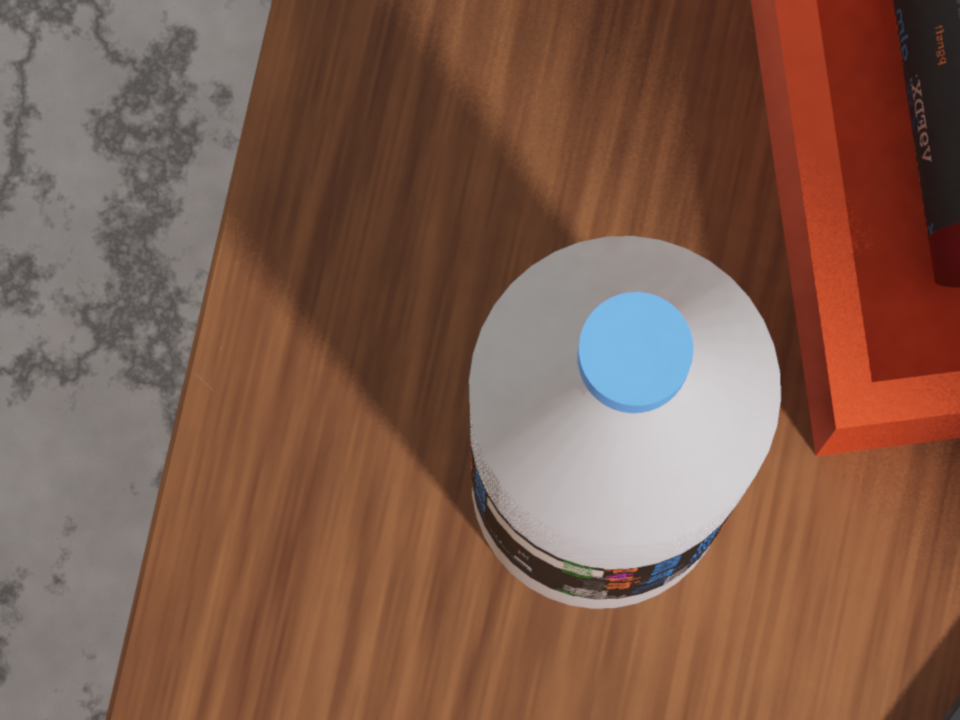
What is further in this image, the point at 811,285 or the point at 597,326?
the point at 811,285

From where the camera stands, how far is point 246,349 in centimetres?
128.7

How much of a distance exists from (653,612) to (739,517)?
0.145 ft

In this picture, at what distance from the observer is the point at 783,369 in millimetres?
1286

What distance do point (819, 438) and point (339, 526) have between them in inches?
6.57

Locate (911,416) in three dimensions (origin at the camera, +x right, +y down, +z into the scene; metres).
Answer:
(0.140, 0.018, 1.208)

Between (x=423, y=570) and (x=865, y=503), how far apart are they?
0.154 metres

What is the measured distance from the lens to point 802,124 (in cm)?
122.2

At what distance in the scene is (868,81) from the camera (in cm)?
129.7

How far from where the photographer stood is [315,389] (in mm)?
1285

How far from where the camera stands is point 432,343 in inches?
50.68

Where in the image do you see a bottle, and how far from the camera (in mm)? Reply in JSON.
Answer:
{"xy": [617, 417], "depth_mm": 993}

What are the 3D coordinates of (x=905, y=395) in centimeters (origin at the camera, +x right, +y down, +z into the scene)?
(13.8, 1.2, 120.9)

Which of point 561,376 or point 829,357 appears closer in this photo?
point 561,376

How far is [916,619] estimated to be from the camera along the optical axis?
1.273 meters

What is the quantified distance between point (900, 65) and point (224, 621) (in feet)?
0.996

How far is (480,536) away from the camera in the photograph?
1.278 meters
